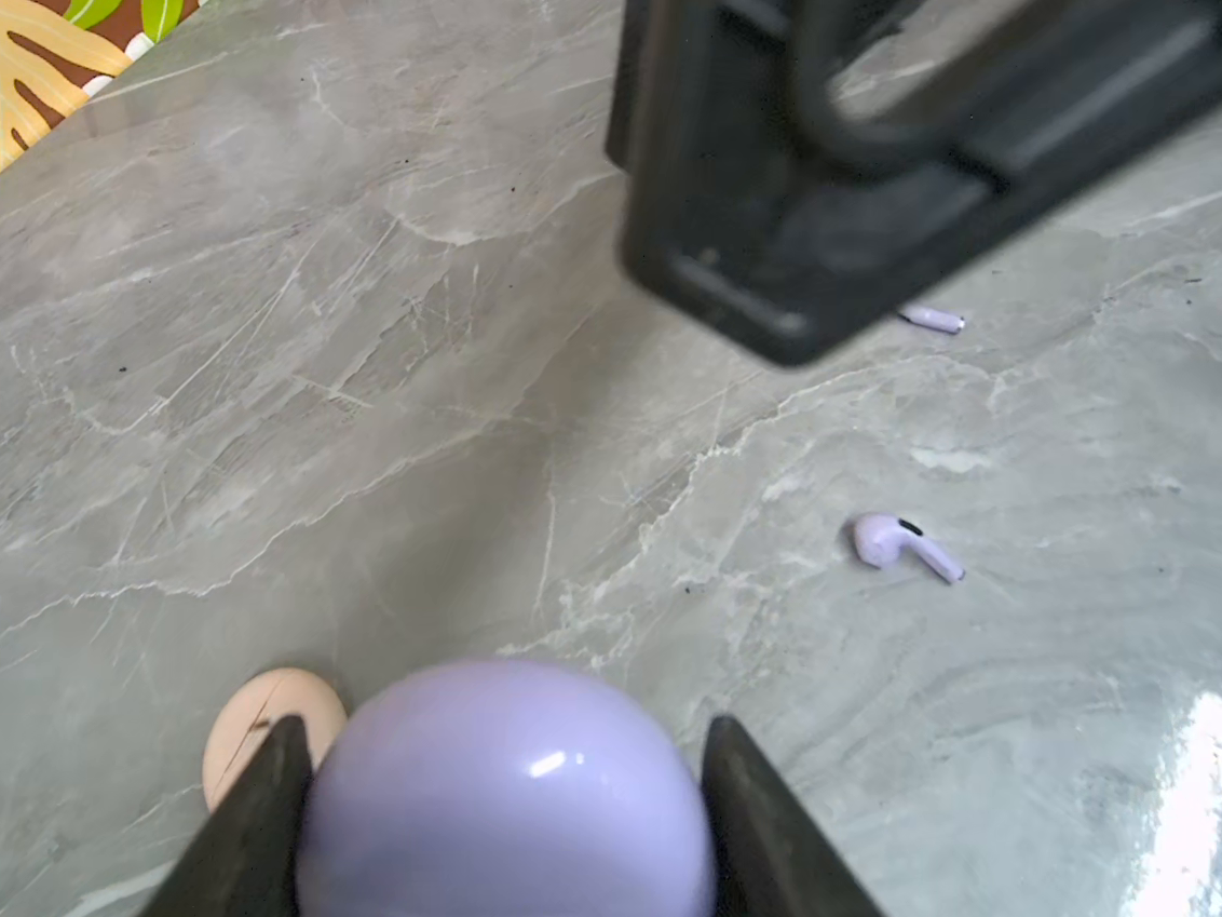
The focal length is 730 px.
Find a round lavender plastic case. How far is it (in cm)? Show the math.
Position in the image: (504, 837)
Edge pixels: (302, 833), (708, 833)
Size in pixels = 708 - 302 = 406 px
Real size ~ 4.4 cm
Distance from the camera = focal length * real size / size in pixels = 730 * 4.4 / 406 = 7.9 cm
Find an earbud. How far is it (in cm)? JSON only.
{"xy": [879, 536], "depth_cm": 23.6}
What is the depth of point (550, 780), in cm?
7.5
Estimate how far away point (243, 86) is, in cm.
51.3
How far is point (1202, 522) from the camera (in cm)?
22.6
